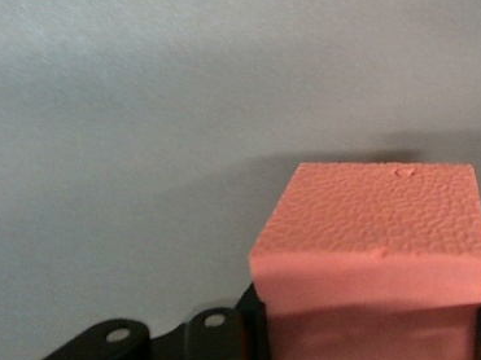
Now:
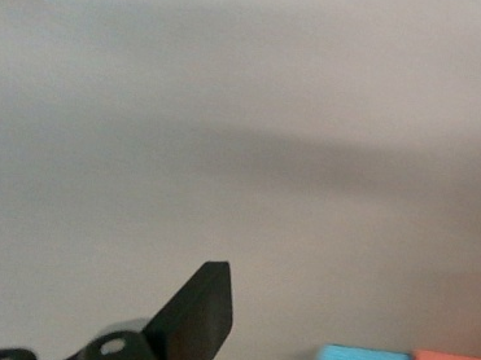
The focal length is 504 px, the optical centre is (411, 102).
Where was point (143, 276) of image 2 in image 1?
out of view
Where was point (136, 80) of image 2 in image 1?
[40, 275]
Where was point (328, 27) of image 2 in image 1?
[270, 126]
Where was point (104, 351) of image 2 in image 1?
on the gripper
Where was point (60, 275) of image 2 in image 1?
out of view
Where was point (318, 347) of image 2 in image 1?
out of view
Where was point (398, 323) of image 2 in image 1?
out of view
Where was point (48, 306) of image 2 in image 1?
out of view
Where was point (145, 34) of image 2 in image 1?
[29, 212]
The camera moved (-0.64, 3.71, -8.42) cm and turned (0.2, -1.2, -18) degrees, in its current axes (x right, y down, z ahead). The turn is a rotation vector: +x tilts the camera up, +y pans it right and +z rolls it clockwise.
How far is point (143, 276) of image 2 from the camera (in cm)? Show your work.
In image 1: out of view, so can't triangulate
Depth ~ 33.8 cm
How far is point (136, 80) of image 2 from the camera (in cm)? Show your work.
In image 1: (40, 275)
Lens distortion: small
Corrected for the turn = (40, 275) rotated by (-0.2, 1.2, 18) degrees = (21, 154)
Disparity in x = 21 - 136 = -115 px
Pixels from centre = 21 - 411 = -390 px
Depth = (focal length * move right - pixels from centre * move ahead) / disparity = (504 * (-0.64) - (-390) * (-8.42)) / (-115) = (-322.56 - 3283.8) / (-115) = -3606.36 / (-115) = 31.4 cm
